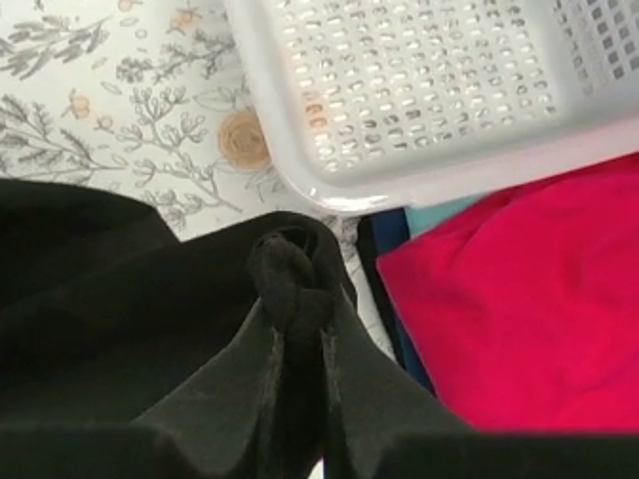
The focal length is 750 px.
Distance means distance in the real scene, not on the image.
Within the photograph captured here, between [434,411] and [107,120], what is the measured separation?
41.3 cm

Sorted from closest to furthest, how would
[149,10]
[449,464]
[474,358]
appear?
[449,464], [474,358], [149,10]

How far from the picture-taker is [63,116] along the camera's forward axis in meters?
0.457

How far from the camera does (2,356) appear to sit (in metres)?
0.223

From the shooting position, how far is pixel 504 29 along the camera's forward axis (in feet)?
1.688

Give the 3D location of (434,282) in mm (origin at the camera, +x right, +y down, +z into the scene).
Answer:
(62, 23, 406)

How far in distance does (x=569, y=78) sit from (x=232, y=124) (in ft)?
0.760

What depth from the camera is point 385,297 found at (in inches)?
18.20

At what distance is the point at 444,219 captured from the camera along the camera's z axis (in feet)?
1.437

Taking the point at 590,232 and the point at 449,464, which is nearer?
the point at 449,464

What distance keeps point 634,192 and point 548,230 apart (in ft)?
0.170

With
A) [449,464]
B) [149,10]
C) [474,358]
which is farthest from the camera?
[149,10]

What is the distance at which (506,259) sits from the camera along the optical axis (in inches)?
16.11

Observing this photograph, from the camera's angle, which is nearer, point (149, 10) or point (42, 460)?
point (42, 460)

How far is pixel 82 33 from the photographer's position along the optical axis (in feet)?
1.538

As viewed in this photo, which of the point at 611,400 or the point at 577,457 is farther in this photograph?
the point at 611,400

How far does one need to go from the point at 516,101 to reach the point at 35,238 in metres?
0.357

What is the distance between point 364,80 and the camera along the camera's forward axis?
19.32 inches

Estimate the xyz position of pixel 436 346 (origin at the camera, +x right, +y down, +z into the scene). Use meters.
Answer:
(0.064, 0.059, 0.414)

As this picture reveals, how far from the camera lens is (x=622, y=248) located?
41.8 cm

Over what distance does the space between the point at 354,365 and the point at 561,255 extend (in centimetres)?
34.5

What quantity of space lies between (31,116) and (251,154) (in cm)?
13.8

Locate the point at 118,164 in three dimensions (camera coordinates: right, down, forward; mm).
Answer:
(-124, -47, 458)
